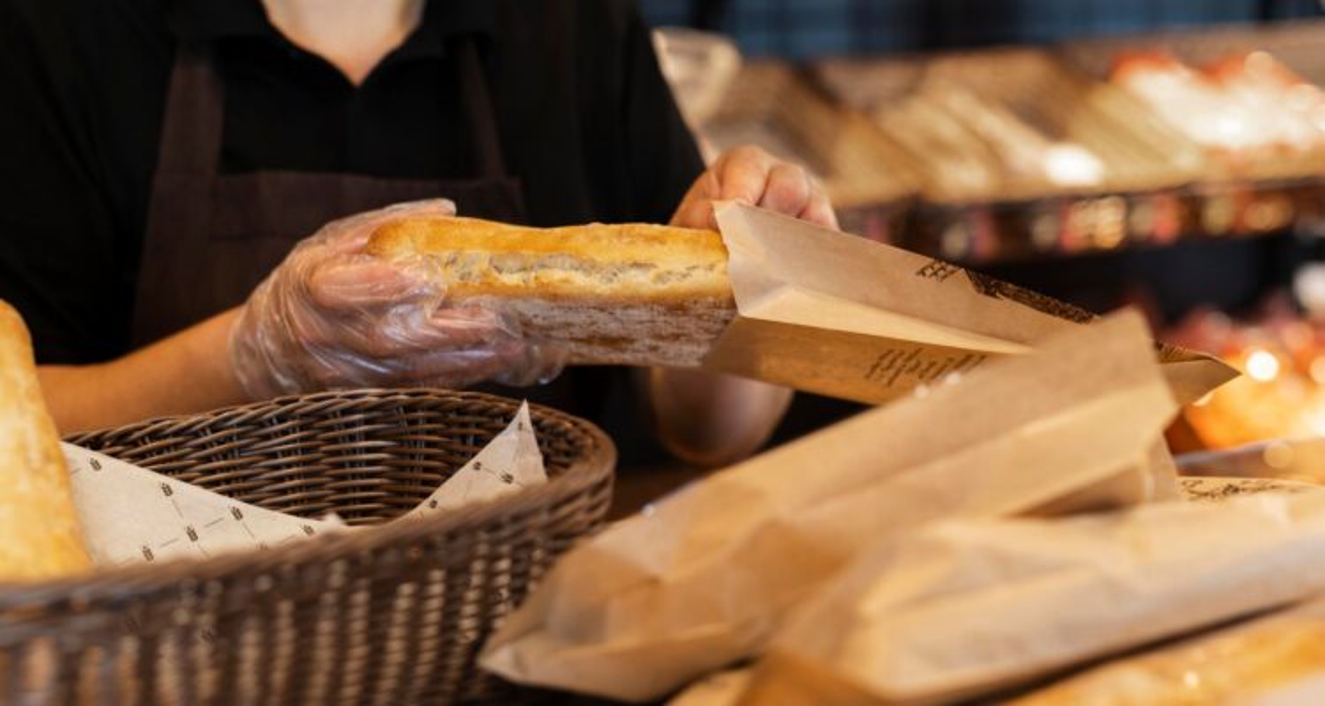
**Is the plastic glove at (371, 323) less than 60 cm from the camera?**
No.

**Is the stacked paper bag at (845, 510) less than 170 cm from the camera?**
Yes.

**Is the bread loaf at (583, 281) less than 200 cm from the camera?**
Yes.

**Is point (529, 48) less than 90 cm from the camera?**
No.

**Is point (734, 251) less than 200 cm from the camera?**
Yes.

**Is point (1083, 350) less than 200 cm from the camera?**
Yes.

